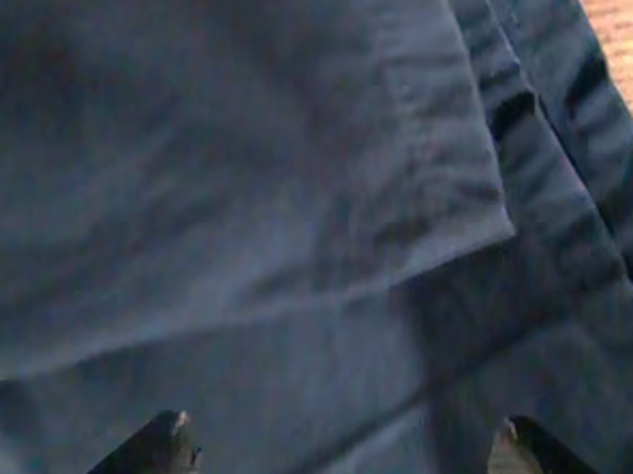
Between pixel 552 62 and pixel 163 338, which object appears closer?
pixel 552 62

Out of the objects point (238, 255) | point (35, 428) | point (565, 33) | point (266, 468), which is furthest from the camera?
point (35, 428)

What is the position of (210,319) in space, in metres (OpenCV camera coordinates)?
(-0.026, 0.020, 0.174)

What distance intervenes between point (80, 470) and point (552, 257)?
0.153m

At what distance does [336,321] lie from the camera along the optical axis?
166 mm

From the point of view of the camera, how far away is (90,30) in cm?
14.7

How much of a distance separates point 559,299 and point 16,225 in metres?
0.133

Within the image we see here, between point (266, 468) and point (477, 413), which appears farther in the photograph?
point (266, 468)

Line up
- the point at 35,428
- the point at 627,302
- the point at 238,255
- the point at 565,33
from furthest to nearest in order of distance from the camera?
the point at 35,428, the point at 238,255, the point at 627,302, the point at 565,33

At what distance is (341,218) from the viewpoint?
0.152 metres

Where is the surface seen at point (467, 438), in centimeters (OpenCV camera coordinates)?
(3.7, 4.9, 17.0)

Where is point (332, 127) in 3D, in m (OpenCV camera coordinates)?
(0.003, -0.023, 0.143)

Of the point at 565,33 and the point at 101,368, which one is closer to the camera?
the point at 565,33

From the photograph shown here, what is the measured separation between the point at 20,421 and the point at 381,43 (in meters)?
0.157

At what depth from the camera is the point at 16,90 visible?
161mm

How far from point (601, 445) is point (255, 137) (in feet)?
0.339

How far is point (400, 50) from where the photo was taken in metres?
0.130

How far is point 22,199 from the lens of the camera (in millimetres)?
175

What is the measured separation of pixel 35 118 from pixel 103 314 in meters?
0.053

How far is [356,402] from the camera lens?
0.175 metres

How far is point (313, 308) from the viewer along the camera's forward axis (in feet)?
0.542

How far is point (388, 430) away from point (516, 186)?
73 mm

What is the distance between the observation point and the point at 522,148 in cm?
13.4
